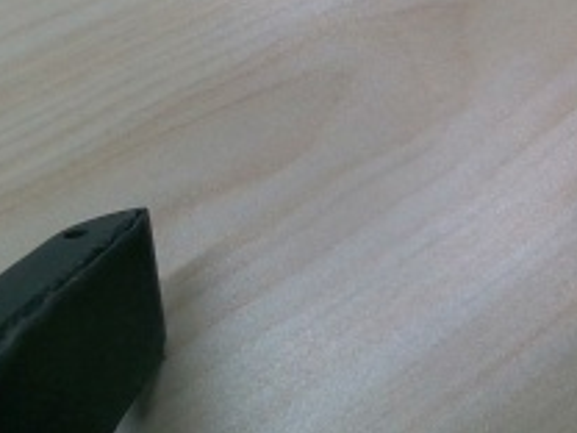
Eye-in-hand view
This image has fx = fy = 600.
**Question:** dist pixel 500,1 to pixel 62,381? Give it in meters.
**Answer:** 0.112m or so.

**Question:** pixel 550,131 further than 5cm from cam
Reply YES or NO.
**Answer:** YES.

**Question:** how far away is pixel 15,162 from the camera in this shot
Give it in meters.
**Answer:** Depth: 0.127m.

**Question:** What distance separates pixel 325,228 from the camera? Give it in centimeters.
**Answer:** Close to 11.1cm.

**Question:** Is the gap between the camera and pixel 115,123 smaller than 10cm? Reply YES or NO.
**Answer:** NO.

